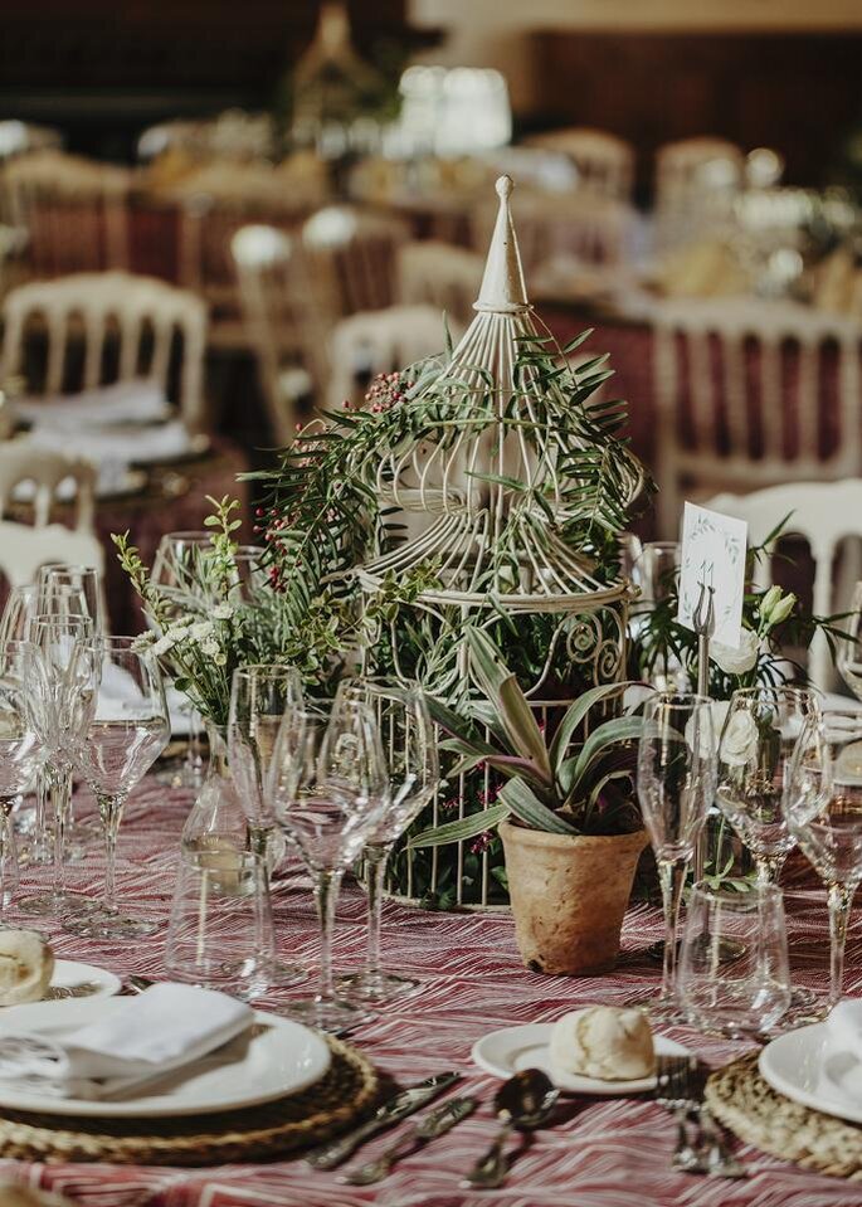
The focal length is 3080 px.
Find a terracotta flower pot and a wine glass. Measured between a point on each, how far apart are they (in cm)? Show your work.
Terracotta flower pot: pixel (569, 896), depth ≈ 210.6 cm
Wine glass: pixel (398, 813), depth ≈ 203.3 cm
Offset in the image plane ≈ 13.2 cm
Depth offset = 210.6 - 203.3 = 7.3 cm
Straight-line distance = √(offset in the image plane² + depth offset²) = √(13.2² + 7.3²) = 15.1 cm
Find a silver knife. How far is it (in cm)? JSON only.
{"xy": [381, 1120], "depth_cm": 187.2}
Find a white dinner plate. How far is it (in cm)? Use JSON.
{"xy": [537, 1055], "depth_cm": 196.8}
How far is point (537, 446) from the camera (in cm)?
225.6
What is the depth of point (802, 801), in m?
2.02
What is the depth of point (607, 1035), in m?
1.92
